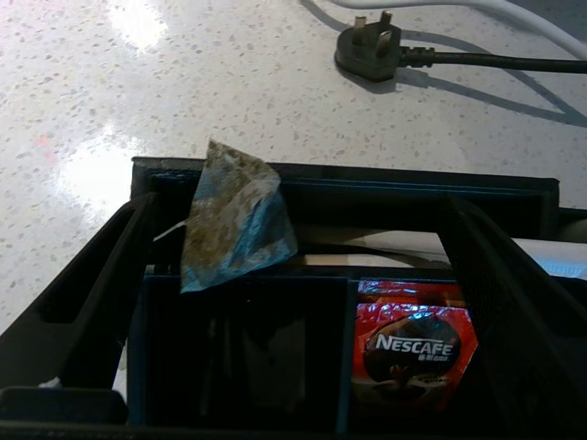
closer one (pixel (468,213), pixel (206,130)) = pixel (468,213)
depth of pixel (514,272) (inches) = 3.7
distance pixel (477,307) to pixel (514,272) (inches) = 0.5
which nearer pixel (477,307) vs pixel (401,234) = pixel (477,307)
